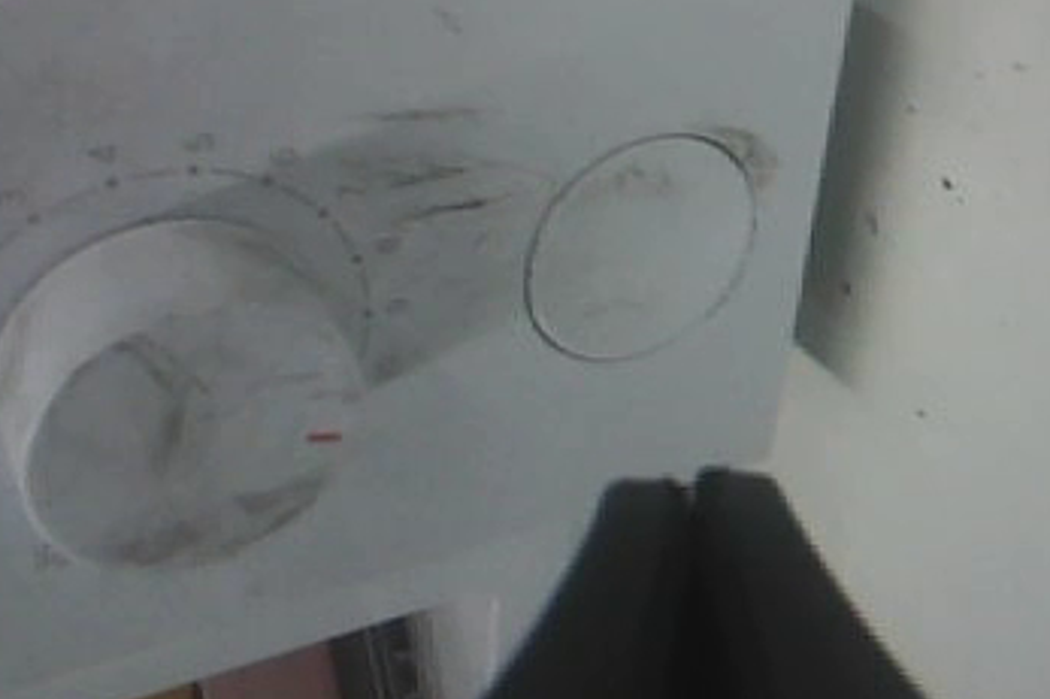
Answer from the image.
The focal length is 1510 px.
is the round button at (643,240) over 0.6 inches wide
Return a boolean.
true
